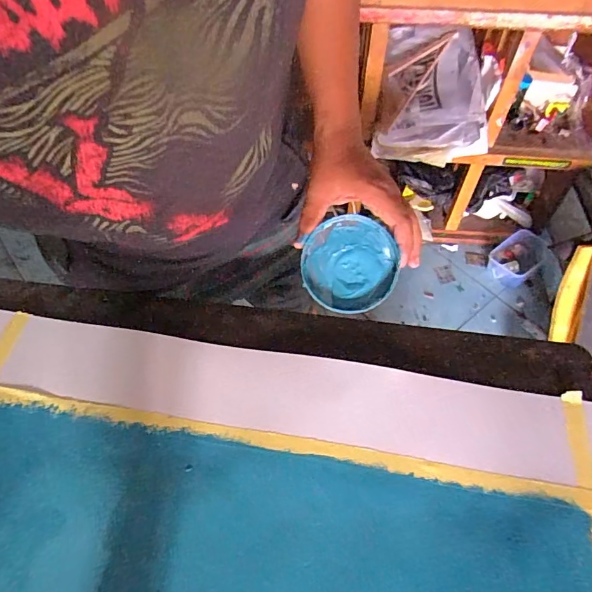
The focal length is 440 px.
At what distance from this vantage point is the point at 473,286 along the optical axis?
4.764 feet

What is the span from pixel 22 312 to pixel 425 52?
4.109 ft

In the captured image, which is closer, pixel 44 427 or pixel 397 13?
pixel 44 427

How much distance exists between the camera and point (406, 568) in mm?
396

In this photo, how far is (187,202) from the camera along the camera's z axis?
1.228 feet

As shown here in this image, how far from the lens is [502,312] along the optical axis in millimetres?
1398

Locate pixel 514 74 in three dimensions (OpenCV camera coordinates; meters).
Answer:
(0.528, -0.536, 1.057)

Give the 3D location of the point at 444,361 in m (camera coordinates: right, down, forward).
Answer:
(0.177, 0.078, 0.520)

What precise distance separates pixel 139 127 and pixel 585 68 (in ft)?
4.497

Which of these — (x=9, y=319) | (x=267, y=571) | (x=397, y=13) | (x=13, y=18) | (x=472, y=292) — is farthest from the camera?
(x=472, y=292)

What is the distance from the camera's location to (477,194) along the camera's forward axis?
1.417 m

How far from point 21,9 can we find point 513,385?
1.739ft

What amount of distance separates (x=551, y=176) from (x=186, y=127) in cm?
147.5

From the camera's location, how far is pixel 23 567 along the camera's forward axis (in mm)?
391

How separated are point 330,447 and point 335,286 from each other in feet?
0.548

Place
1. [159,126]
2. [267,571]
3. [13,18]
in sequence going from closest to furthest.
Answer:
[13,18] < [159,126] < [267,571]

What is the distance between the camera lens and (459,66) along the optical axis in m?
1.243

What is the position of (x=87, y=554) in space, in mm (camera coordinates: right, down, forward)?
(-190, 235, 397)

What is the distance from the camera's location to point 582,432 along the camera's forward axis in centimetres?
46.0

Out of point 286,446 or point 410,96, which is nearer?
point 286,446

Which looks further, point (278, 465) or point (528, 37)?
point (528, 37)

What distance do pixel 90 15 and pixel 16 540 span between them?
0.440 m

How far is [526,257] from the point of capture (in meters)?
1.485
